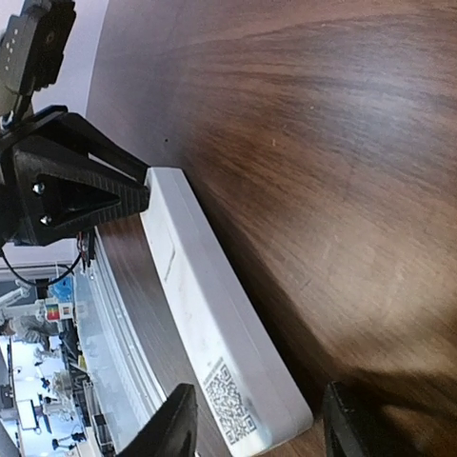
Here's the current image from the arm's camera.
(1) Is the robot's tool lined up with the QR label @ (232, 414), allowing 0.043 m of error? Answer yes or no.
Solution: yes
